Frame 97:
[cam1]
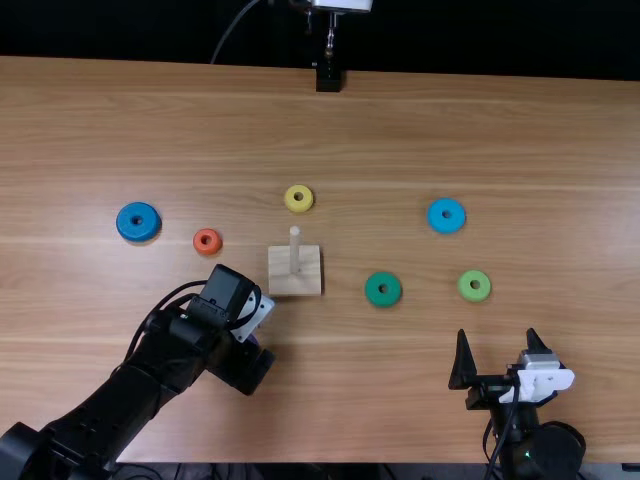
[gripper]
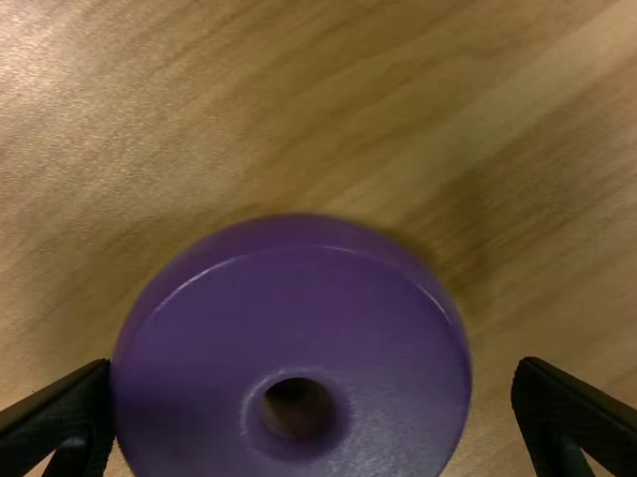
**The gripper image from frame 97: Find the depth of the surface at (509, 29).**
3.5 inches

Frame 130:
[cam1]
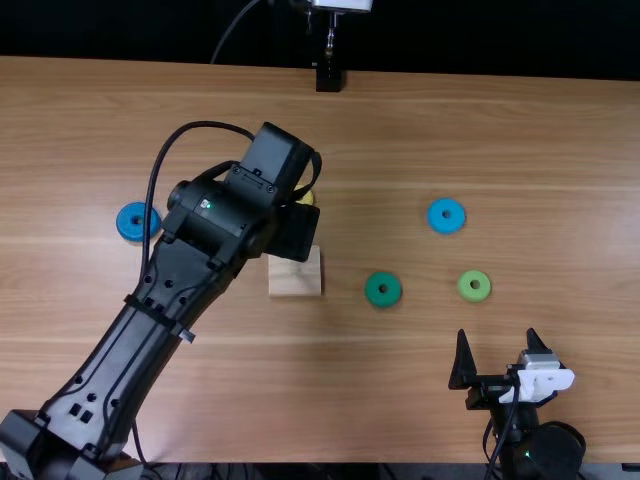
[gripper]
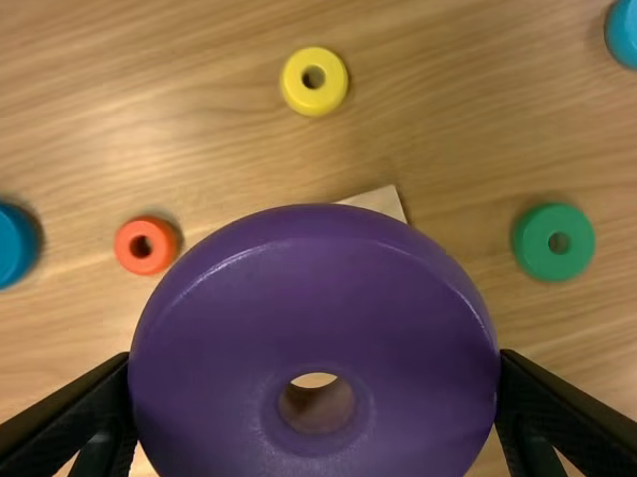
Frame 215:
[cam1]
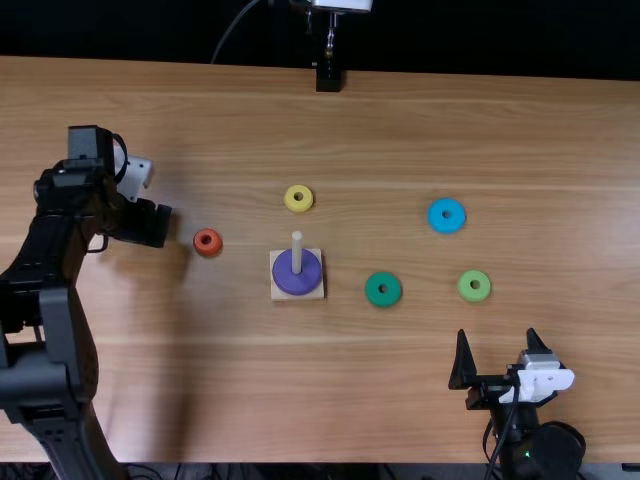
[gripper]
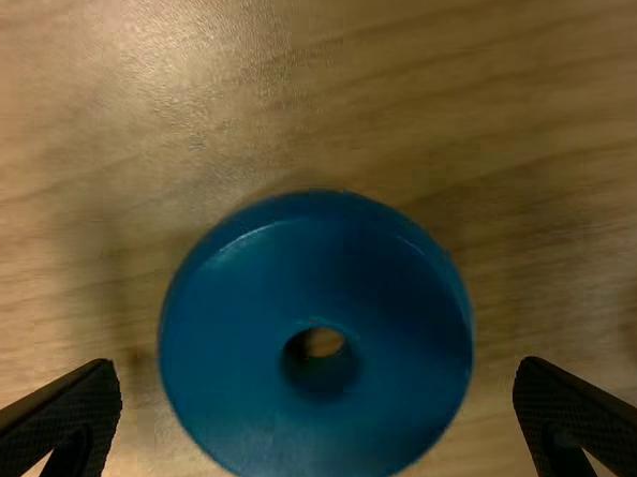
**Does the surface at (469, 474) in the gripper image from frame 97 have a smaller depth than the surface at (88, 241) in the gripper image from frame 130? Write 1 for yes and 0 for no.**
1

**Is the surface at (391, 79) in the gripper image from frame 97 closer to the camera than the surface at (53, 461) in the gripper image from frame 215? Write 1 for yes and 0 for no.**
0

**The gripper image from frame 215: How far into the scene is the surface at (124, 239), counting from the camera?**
3.7 inches

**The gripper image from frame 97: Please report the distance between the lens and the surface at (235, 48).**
3.3 inches

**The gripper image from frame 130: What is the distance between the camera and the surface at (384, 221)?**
3.2 inches

